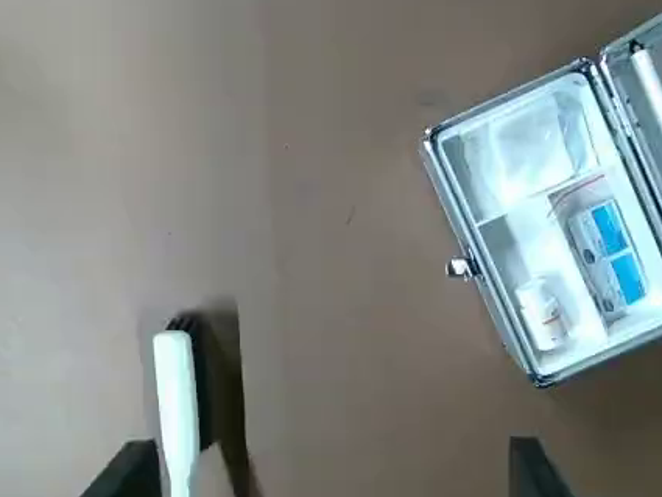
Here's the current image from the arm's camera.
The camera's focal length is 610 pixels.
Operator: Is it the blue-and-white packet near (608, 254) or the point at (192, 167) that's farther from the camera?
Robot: The point at (192, 167).
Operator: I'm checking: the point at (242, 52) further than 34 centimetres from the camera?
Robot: Yes.
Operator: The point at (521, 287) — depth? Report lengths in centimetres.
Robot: 53.5 centimetres.
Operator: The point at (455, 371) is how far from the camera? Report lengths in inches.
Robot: 25.3 inches.
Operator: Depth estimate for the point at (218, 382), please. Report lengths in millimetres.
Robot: 668 millimetres.
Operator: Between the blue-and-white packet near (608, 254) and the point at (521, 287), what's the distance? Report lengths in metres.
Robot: 0.085 metres.
